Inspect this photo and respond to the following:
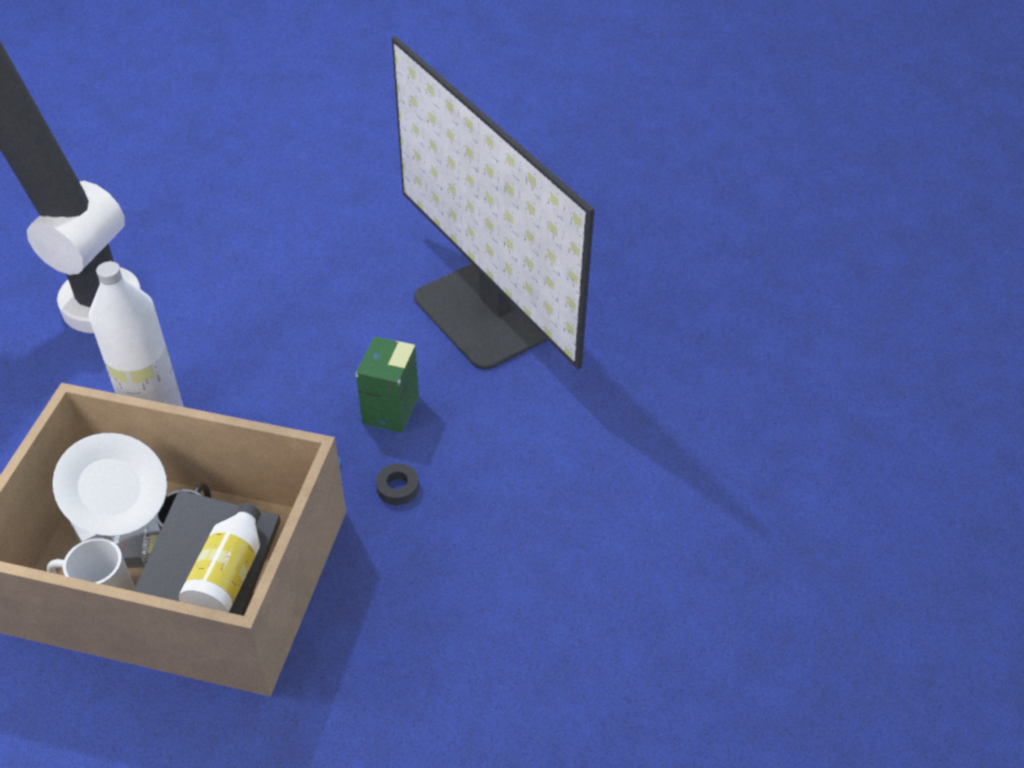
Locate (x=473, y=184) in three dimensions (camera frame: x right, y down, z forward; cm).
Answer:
(-5.9, -30.4, 183.8)

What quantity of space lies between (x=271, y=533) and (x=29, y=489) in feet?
1.114

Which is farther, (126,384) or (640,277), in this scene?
(640,277)

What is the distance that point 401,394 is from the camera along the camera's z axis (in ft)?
5.865

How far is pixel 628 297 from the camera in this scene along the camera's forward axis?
204.8cm

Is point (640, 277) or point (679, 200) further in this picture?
point (679, 200)

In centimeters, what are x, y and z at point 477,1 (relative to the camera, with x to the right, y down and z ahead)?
(-7.6, -84.7, 266.9)

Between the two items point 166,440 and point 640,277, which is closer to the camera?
point 166,440

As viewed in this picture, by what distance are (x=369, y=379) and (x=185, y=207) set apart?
65.2cm

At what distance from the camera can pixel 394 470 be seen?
1772 mm

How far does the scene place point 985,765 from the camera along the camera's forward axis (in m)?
1.499

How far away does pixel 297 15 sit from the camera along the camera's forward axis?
8.604 feet

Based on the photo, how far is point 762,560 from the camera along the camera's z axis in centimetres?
169.7

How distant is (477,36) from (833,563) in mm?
1429

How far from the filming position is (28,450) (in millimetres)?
1600

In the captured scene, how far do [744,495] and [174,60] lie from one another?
152.3cm

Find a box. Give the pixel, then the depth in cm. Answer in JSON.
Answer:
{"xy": [387, 384], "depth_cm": 176.6}

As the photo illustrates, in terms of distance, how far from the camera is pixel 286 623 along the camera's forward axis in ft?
5.116
